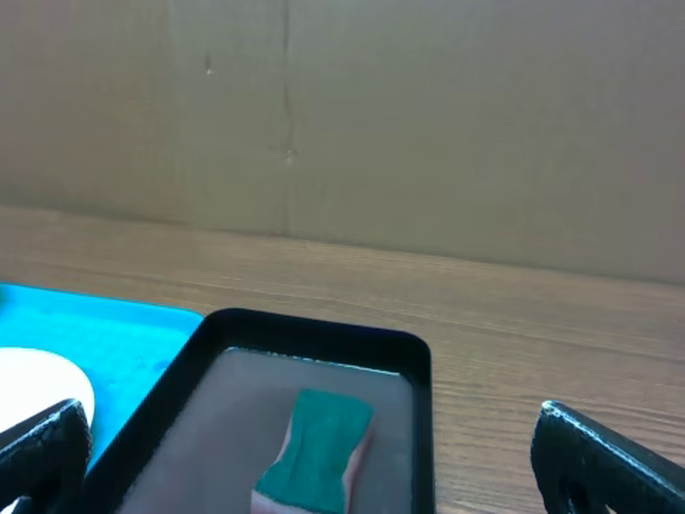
Without moving the gripper, would the wet black tray near (257, 334) need to be moved left to get in line with it? Yes or no?
No
Keeping the wet black tray near (257, 334) where it is, which way must the turquoise tray near (120, 337) be moved to reach it, right or left?
right
To reach the wet black tray near (257, 334) in this image, which way should the green sponge go vertically?
up
For the turquoise tray near (120, 337), the stationary target, which direction must the green sponge be moved horizontally in the image?
left
